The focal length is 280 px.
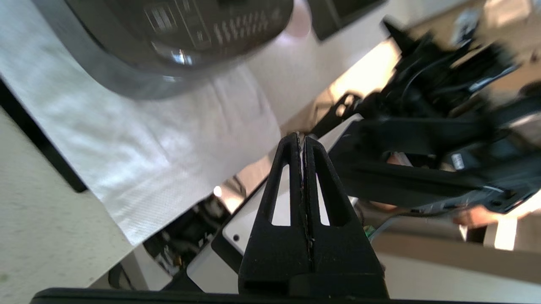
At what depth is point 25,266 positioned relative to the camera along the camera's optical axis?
0.297 meters

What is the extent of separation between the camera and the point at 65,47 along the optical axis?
1.108ft

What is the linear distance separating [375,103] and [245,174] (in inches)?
12.92

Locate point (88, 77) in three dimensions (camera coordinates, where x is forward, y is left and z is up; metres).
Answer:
(0.354, 0.239, 0.101)

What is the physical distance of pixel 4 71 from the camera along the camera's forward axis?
30.9cm

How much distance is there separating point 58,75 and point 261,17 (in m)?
0.260

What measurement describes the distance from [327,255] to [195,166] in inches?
15.74

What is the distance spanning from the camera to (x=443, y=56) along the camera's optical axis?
1.610 ft

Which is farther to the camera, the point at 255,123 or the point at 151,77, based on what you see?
the point at 255,123

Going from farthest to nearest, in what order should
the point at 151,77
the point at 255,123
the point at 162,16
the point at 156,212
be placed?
the point at 255,123
the point at 156,212
the point at 151,77
the point at 162,16

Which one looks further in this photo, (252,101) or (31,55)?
(252,101)

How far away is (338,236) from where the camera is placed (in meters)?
0.082

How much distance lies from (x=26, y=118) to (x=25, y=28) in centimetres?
10.5

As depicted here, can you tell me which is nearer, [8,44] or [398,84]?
[8,44]

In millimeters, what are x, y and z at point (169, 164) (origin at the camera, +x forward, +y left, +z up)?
(421, 157, -13)

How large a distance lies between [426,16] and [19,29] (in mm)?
1186

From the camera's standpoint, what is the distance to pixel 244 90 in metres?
0.542

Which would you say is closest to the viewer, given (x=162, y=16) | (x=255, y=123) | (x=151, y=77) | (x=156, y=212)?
(x=162, y=16)

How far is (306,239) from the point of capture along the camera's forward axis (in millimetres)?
83

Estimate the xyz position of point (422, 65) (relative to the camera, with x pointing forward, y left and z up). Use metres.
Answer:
(0.505, -0.278, 0.166)

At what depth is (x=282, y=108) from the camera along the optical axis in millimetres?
601

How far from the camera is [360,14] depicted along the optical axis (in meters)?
0.839

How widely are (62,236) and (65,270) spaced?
0.040m
